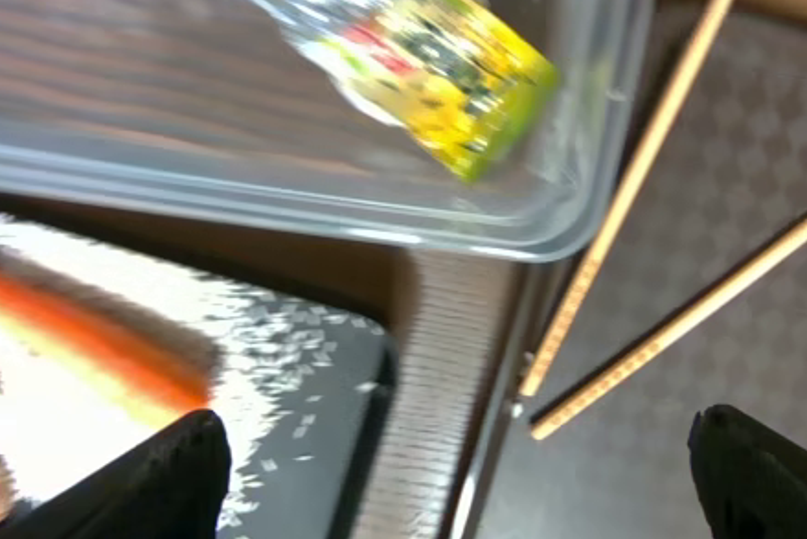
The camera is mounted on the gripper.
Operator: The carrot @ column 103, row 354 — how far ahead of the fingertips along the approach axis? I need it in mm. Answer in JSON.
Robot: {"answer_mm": 131}
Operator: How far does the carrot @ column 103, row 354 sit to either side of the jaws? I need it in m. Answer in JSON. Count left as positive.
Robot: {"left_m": 0.152}
